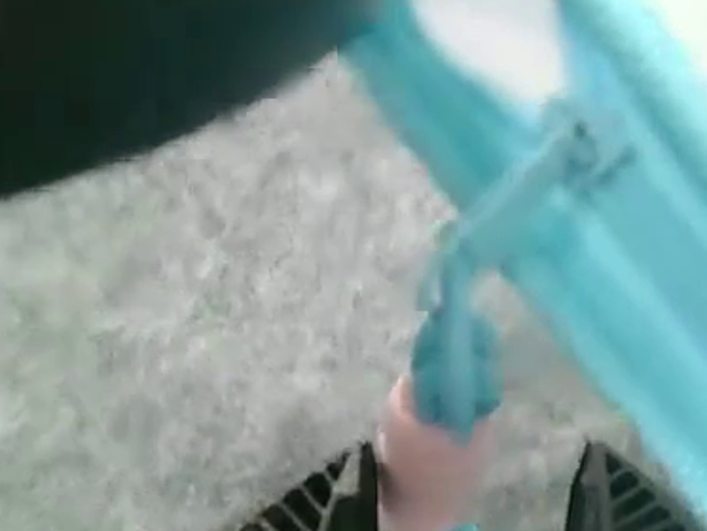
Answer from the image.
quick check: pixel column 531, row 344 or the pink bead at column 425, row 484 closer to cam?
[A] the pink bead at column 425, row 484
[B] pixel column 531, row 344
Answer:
A
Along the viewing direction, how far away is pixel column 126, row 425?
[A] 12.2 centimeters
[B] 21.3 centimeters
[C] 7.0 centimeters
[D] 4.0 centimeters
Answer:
B
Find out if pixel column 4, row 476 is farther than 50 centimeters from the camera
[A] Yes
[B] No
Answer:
B
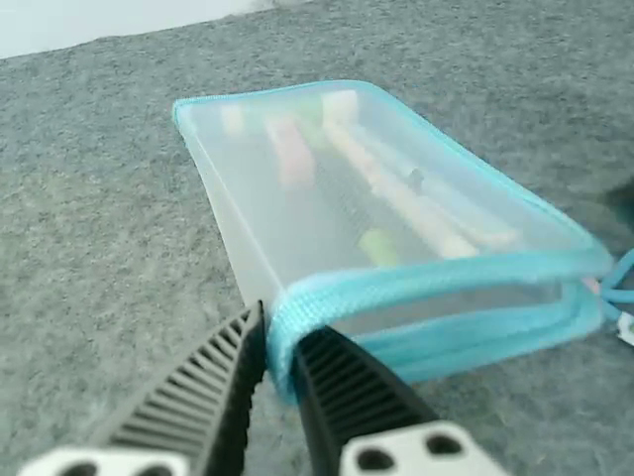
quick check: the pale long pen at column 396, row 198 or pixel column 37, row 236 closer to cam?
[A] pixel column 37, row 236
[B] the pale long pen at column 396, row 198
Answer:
B
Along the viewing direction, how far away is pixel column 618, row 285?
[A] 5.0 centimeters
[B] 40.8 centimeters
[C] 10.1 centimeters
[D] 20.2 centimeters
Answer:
D
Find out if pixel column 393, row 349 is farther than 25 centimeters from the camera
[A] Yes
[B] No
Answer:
B
